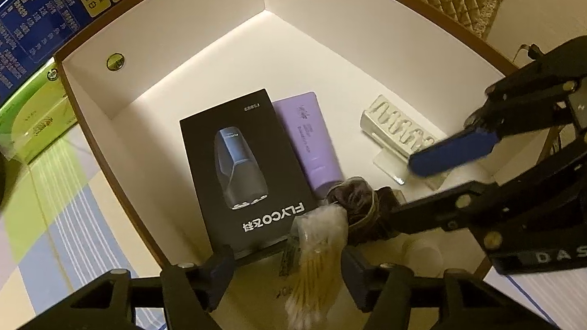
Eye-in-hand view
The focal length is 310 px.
direction to move the black product box at <249, 181> to reach the green packet at <37, 114>, left or right: left
The black product box at <249, 181> is the target; the vertical direction the green packet at <37, 114> needs to travel in the image is down.
